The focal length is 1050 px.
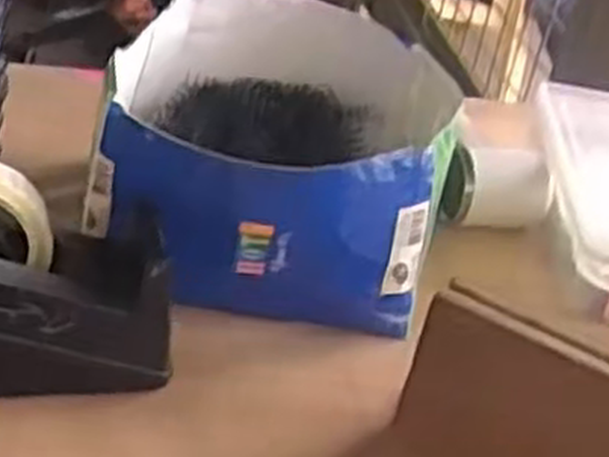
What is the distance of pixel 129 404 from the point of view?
2.042ft

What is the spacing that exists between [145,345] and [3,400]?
9.2 cm

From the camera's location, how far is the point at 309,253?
2.135 ft

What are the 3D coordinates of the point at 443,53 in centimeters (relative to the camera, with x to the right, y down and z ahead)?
(22.0, -27.8, 170.9)

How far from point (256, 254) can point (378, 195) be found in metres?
0.083

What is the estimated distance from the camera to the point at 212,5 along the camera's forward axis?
2.623ft

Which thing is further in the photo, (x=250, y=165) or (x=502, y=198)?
(x=502, y=198)

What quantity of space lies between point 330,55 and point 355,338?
0.235 metres

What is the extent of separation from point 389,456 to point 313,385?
8.5 cm

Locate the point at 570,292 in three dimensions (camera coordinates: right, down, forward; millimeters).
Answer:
(195, 48, 794)

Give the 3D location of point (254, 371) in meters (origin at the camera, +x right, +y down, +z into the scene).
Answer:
(-0.032, 0.092, 0.674)

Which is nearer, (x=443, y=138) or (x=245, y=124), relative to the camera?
(x=443, y=138)

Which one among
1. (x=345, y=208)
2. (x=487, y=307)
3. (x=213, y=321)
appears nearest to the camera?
(x=487, y=307)

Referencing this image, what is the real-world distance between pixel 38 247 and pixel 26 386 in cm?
8.4

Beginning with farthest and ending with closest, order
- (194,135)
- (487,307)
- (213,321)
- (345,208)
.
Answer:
(194,135)
(213,321)
(345,208)
(487,307)

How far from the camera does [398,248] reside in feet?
2.194

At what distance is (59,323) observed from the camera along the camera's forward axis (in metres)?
0.574

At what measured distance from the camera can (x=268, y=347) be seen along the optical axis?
69.4 cm

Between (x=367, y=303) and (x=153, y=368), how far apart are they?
154 mm

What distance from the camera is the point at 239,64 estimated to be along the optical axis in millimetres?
818

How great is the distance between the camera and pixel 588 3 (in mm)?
1152

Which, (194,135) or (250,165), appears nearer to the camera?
(250,165)

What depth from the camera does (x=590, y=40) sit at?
44.90 inches
